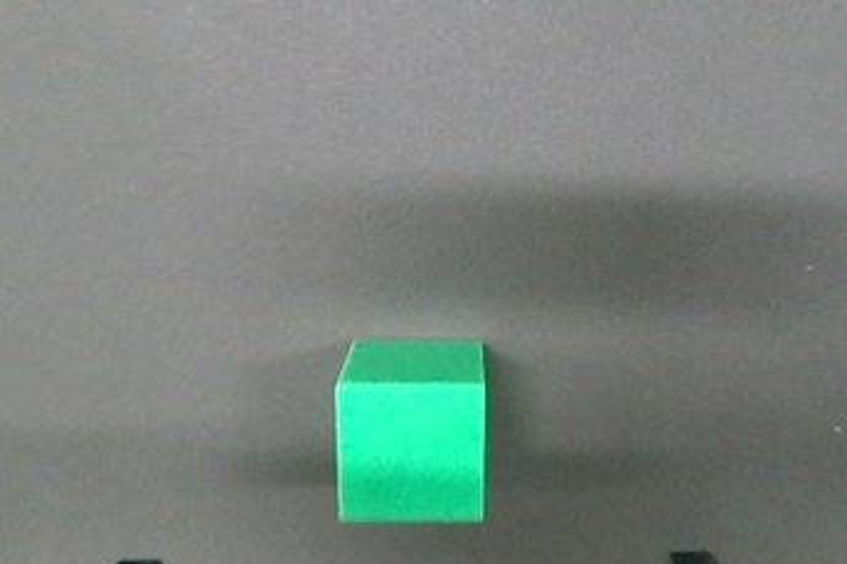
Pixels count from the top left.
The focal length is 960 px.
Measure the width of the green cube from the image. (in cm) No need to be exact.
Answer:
~3 centimeters
